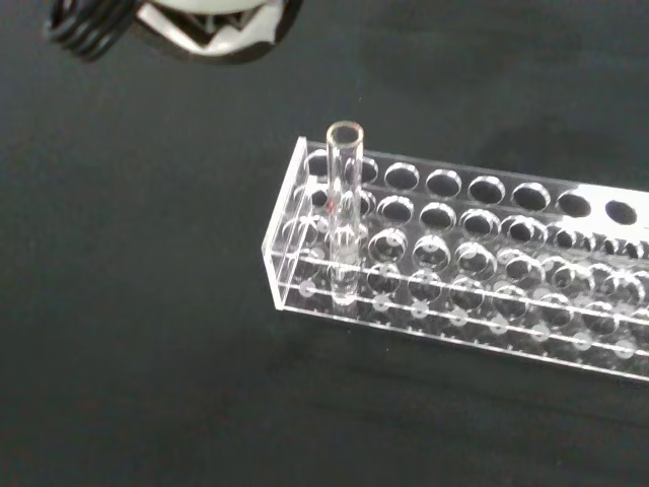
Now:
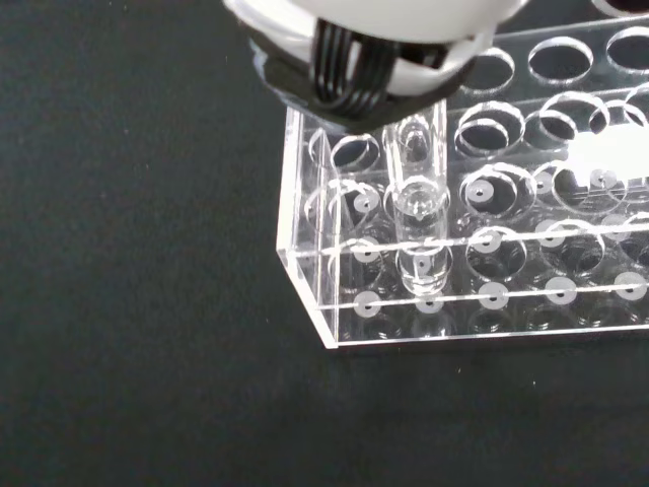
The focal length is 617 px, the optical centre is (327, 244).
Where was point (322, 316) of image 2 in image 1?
[278, 289]
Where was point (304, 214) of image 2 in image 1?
[282, 231]
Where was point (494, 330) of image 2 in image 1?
[379, 323]
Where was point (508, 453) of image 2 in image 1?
[361, 392]
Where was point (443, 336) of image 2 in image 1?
[349, 319]
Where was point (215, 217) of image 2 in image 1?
[229, 207]
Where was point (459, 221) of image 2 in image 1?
[365, 258]
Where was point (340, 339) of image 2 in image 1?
[286, 304]
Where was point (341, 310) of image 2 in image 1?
[290, 289]
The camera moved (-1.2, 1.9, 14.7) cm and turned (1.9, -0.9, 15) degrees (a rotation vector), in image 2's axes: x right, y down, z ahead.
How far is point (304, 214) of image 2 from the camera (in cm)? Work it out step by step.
Match in image 1: (282, 231)
Lens distortion: small
Corrected for the turn = (282, 231) rotated by (-1.9, 0.9, -15) degrees = (292, 262)
Parallax in y = 262 - 214 = 48 px
Pixels from centre = 262 - 244 = 18 px
Depth = (focal length · move down - pixels from centre · move ahead) / parallax = (617 · 1.9 - 18 · 14.7) / 48 = (1172.3 - 264.6) / 48 = 907.7 / 48 = 18.9 cm
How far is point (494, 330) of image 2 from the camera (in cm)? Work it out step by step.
Match in image 1: (379, 323)
Lens distortion: small
Corrected for the turn = (379, 323) rotated by (-1.9, 0.9, -15) degrees = (410, 326)
Parallax in x = 410 - 494 = -84 px
Pixels from centre = 410 - 327 = 83 px
Depth = (focal length · move right - pixels from centre · move ahead) / parallax = (617 · (-1.2) - 83 · 14.7) / (-84) = (-740.4 - 1220.1) / (-84) = -1960.5 / (-84) = 23.3 cm
